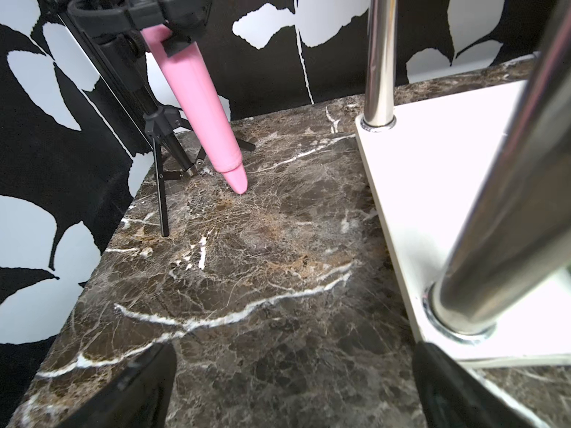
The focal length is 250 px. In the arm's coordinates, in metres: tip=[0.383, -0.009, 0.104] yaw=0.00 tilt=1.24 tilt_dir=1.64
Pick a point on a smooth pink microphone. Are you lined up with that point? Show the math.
Smooth pink microphone: pixel (185, 70)
Where the gripper would land if lowered straight down: (321, 398)
Error right in the picture: about -0.073 m
Error up in the picture: about 0.175 m
Picture right, in the arm's axes = (cos(yaw), sin(yaw)) = (cos(0.00), sin(0.00)) = (1.000, 0.000)
Picture up, in the arm's axes = (-sin(yaw), cos(yaw)) = (0.000, 1.000)
Move = error right * picture right + error up * picture up = -0.073 * (1.000, 0.000) + 0.175 * (0.000, 1.000) = (-0.073, 0.175) m
New position = tip + move = (0.383, -0.009) + (-0.073, 0.175) = (0.310, 0.166) m
Length of the move = sqrt((-0.073)^2 + 0.175^2) = 0.190 m
Lined up (within 0.02 m)? 0.190 >= 0.02, so no
